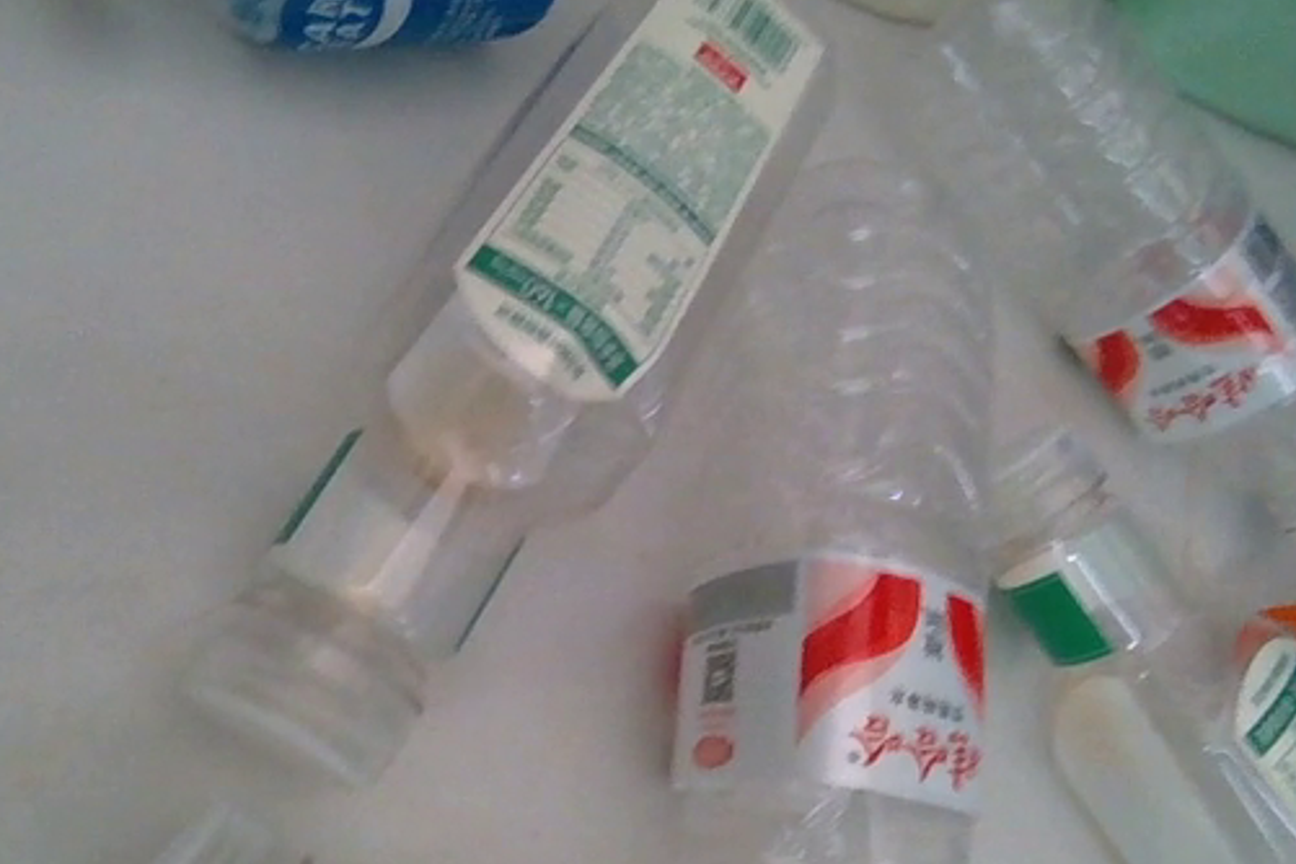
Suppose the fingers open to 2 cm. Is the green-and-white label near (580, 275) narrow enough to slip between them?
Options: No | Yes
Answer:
No
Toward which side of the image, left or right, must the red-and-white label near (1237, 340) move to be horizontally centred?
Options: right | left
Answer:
left
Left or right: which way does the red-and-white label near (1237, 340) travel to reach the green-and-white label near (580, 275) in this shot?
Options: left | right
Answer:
left
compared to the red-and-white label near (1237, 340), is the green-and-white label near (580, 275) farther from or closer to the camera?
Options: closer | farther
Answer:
closer
